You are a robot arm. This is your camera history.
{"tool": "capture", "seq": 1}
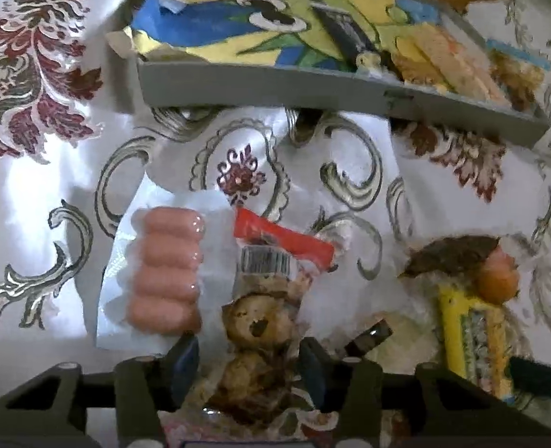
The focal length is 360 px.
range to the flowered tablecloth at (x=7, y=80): 16.7 cm.
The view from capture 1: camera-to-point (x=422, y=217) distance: 22.9 cm.
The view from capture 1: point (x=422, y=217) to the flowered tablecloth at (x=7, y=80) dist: 29.2 cm.
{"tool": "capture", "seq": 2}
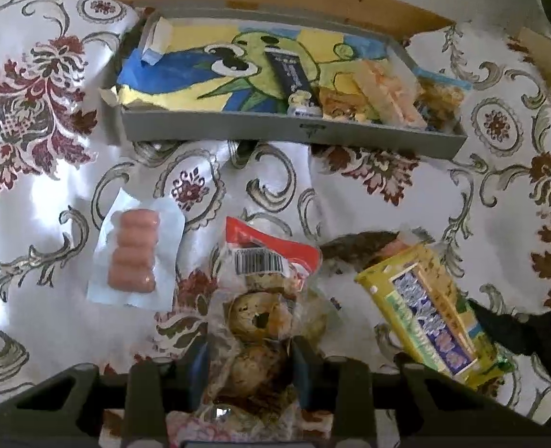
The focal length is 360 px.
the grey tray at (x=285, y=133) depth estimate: 31.9 cm.
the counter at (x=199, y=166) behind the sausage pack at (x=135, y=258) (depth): 6.2 cm.
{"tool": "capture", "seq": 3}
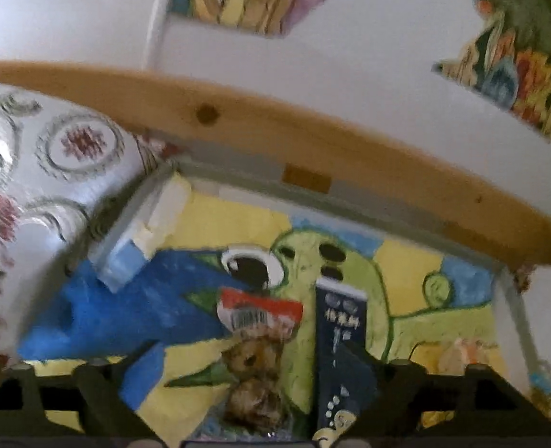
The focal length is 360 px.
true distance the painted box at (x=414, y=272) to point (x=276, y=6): 30.1 cm.
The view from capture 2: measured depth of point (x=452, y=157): 36.7 cm.
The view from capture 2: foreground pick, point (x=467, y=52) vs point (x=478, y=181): Point (x=478, y=181).
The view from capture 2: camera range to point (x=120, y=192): 26.4 cm.
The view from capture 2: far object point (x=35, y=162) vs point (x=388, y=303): Point (x=35, y=162).
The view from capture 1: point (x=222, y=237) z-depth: 17.9 cm.
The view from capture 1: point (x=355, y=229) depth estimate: 20.4 cm.
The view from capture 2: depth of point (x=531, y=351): 14.5 cm.
